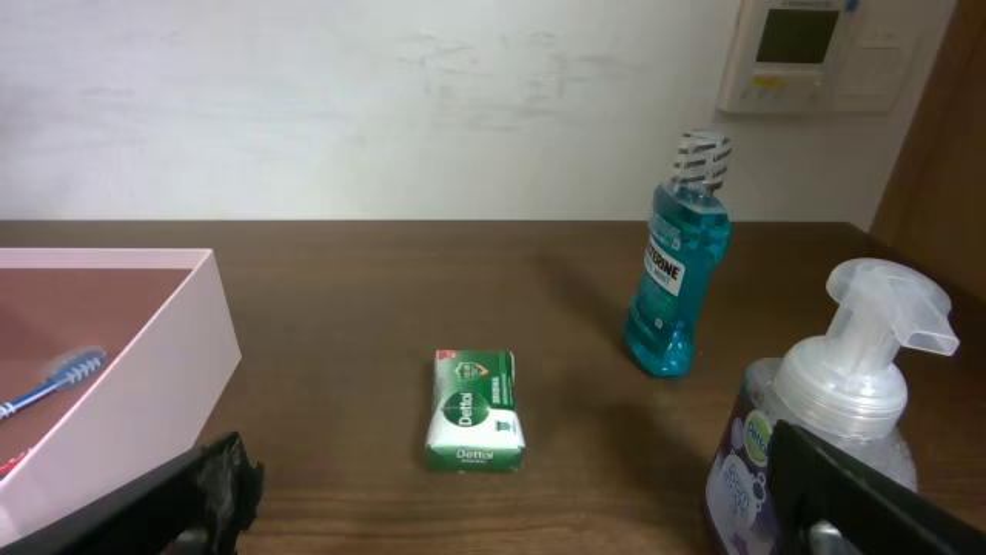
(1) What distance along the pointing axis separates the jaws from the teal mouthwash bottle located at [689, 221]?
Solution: 24.3 centimeters
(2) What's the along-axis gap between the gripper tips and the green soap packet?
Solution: 14.7 centimeters
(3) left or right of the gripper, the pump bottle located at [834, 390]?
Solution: Right
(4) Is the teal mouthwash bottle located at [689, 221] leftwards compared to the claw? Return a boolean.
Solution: False
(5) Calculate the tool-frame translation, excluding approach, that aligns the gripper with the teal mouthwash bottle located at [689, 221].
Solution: 13.0 centimeters right, 3.2 centimeters down
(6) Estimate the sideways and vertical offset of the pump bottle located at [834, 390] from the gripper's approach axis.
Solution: 13.4 centimeters right, 4.9 centimeters down
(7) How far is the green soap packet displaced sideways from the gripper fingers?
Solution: 0.9 centimeters left
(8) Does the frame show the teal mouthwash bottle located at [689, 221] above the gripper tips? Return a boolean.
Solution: True
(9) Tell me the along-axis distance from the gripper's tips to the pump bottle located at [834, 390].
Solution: 8.6 centimeters
